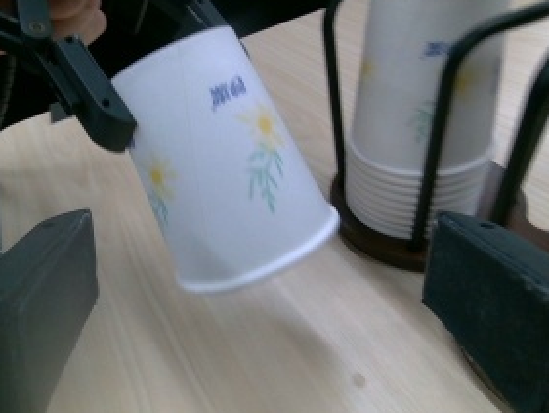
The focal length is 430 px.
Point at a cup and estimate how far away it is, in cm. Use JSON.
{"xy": [245, 212], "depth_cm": 14.4}
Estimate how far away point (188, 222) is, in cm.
14.9
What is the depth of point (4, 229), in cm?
32.1
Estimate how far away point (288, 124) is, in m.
0.355
